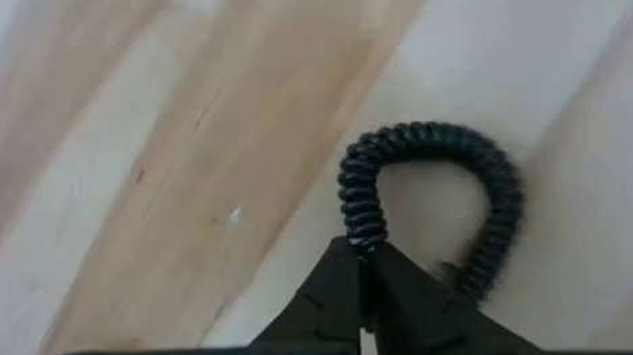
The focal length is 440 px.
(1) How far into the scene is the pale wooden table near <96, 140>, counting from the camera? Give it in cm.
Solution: Close to 11.7 centimetres.
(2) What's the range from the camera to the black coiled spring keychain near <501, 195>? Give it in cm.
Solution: Roughly 10.7 centimetres from the viewpoint.
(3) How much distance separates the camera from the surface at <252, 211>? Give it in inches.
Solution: 4.7 inches, roughly.
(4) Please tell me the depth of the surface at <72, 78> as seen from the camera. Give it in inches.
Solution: Roughly 4.5 inches from the viewpoint.
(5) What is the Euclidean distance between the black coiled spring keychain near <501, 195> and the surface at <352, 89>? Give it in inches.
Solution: Looks like 1.8 inches.
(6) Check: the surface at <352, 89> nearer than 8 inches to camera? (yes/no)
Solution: yes
